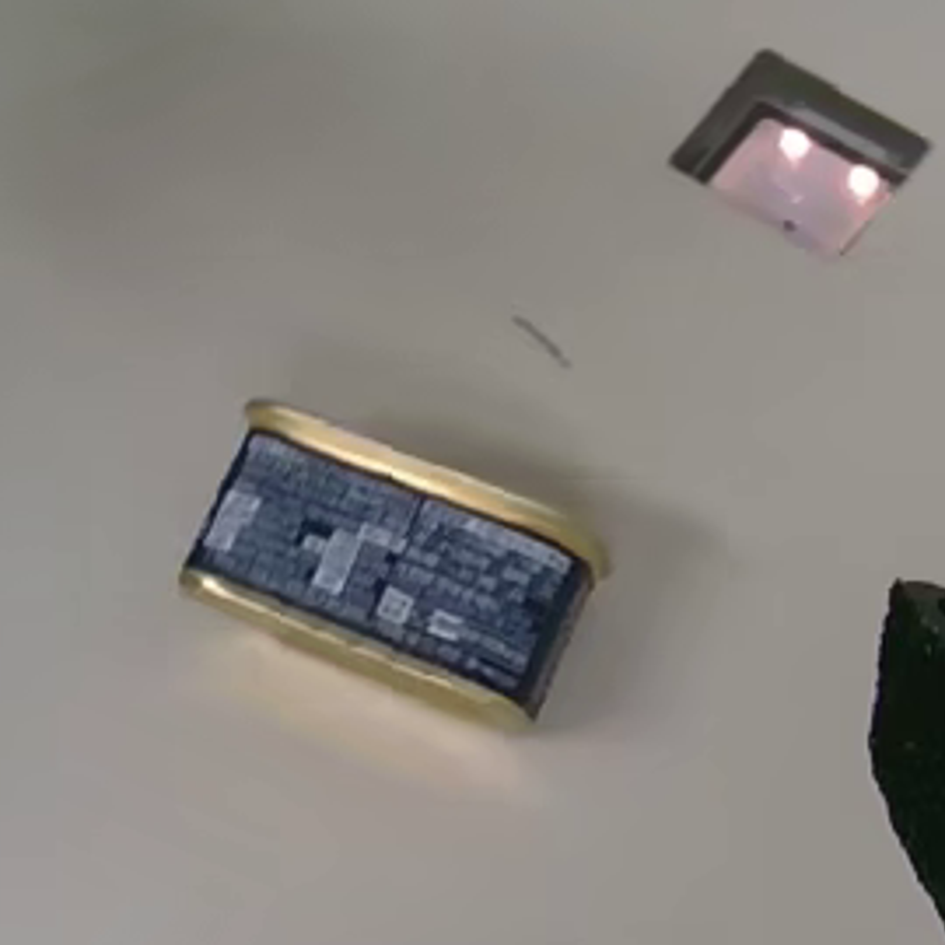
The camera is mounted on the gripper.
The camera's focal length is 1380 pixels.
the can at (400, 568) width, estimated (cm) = 5.3
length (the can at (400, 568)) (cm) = 9.3
